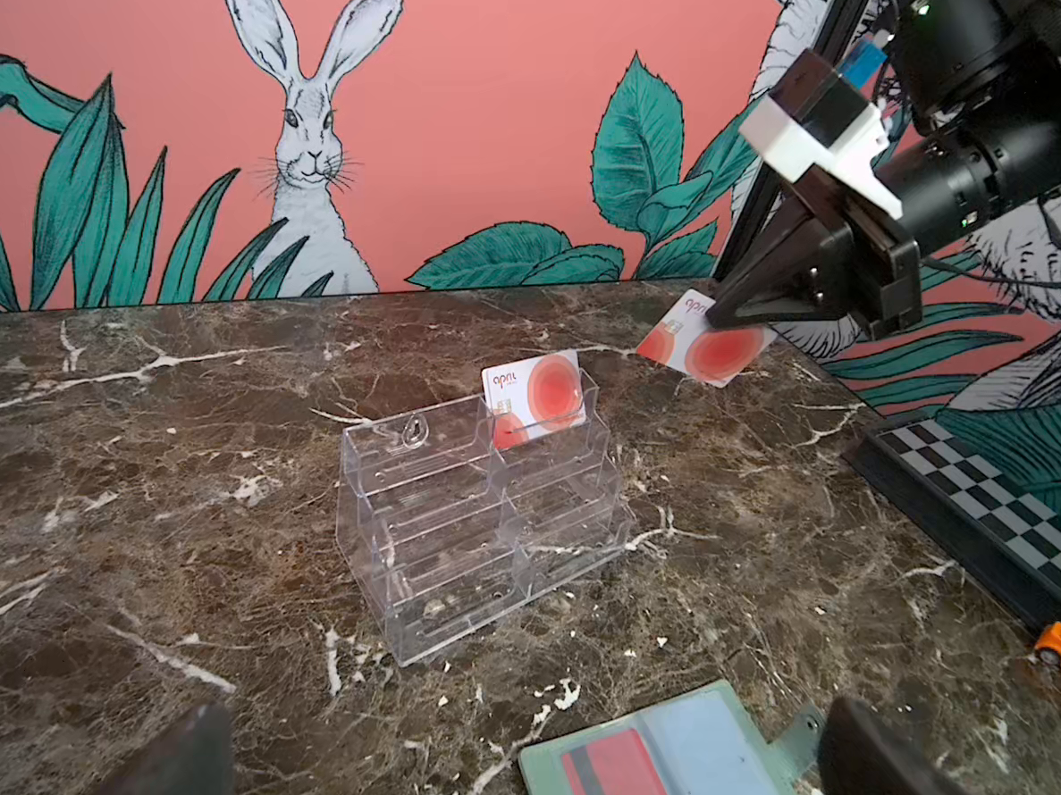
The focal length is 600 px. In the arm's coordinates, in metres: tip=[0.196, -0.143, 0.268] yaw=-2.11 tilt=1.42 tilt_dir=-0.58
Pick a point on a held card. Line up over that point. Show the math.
Held card: at (707, 347)
Where the gripper would land: below the picture
Offset right in the picture ≈ 0.153 m
Offset up in the picture ≈ 0.290 m
Picture right, in the arm's axes = (cos(yaw), sin(yaw)) = (cos(-2.11), sin(-2.11)) = (-0.513, -0.858)
Picture up, in the arm's axes = (-sin(yaw), cos(yaw)) = (0.858, -0.513)
Move = offset right × picture right + offset up × picture up = 0.153 × (-0.513, -0.858) + 0.290 × (0.858, -0.513) = (0.170, -0.280) m
Goal = tip + move = (0.196, -0.143) + (0.170, -0.280) = (0.366, -0.423) m
Length of the move = √(0.170² + (-0.280)²) = 0.328 m
Already lined up (within 0.02 m)? 0.328 ≥ 0.02, so no
